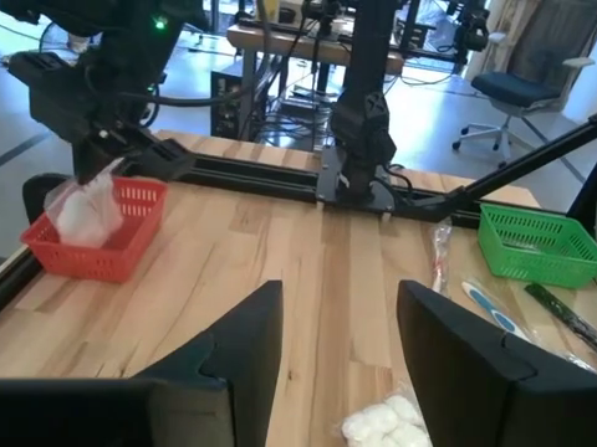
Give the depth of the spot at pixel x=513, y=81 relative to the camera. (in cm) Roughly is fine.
307

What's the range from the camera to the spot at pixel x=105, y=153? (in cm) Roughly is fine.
40

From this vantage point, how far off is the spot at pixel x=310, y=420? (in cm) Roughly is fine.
36

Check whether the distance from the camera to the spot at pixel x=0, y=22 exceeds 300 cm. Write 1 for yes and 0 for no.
1

